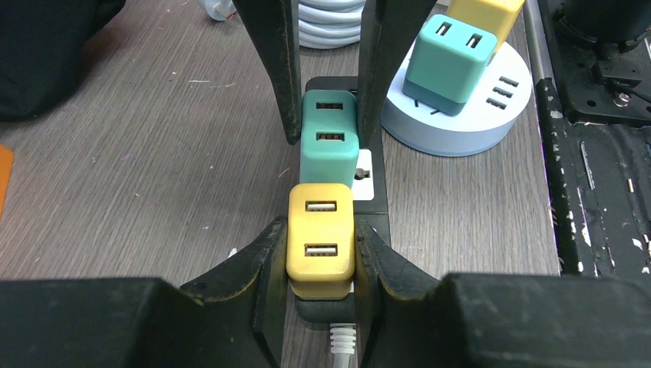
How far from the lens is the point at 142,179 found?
226 millimetres

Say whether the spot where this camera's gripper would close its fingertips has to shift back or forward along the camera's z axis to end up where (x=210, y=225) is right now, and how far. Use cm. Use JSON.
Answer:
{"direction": "forward", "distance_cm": 5.9}

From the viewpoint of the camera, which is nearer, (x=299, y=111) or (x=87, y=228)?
(x=299, y=111)

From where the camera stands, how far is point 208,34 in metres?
0.296

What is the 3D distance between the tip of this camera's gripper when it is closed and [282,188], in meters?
0.078

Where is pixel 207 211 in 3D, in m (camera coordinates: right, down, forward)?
(-0.076, 0.016, 0.213)

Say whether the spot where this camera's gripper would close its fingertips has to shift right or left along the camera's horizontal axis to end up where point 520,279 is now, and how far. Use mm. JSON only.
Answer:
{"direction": "right", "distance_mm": 23}

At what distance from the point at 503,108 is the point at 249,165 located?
173mm

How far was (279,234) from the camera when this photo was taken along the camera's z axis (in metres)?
0.120

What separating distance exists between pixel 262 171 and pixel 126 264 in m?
0.100

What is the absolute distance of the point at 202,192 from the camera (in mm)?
220

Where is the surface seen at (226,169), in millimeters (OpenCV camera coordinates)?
(-68, -12, 228)

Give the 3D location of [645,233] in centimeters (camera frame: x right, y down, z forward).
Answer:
(19.6, 2.9, 20.1)

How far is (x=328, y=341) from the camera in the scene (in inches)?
6.94

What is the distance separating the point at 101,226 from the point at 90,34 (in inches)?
6.14

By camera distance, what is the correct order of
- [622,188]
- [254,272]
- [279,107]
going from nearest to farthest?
[254,272]
[279,107]
[622,188]

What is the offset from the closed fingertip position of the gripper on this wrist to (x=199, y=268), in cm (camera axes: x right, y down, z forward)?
(-7.2, 3.1, 4.6)

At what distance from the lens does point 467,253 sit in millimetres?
198

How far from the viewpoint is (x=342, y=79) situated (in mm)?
225

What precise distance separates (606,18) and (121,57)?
39.1cm

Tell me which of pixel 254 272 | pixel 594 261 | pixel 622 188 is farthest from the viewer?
pixel 622 188

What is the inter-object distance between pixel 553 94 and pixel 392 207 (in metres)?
0.165

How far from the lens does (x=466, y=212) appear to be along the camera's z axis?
0.211 meters

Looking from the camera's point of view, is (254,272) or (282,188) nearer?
(254,272)

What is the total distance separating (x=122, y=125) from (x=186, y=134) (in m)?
0.052

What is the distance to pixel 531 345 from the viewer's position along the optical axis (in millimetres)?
30
